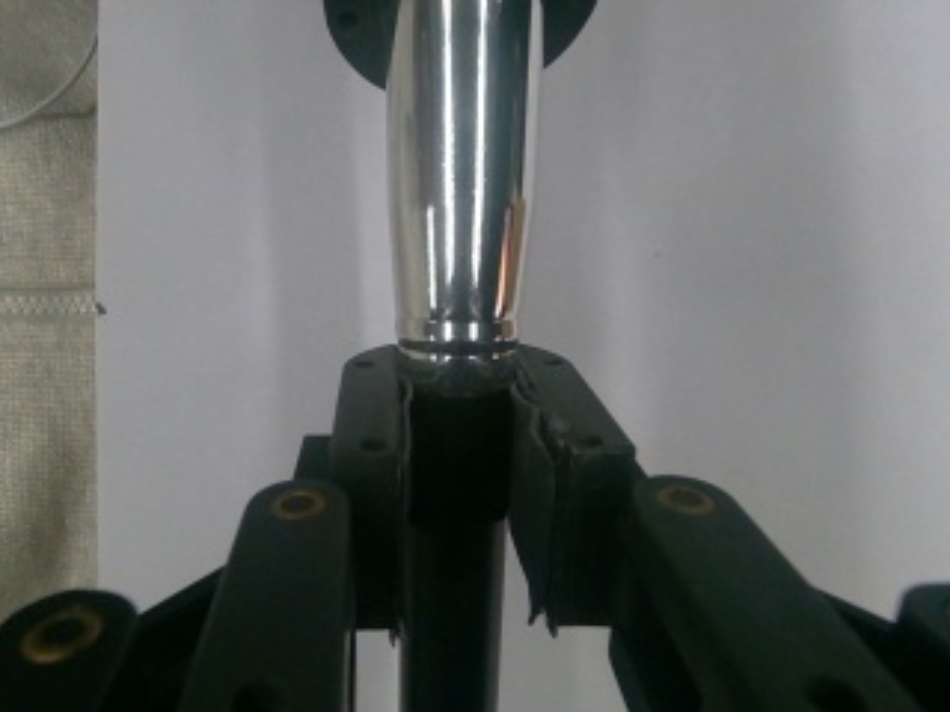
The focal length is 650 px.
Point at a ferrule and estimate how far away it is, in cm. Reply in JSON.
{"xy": [458, 194], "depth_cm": 8.0}
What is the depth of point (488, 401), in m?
0.088
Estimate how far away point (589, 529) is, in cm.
7.4
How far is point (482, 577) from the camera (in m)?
0.092
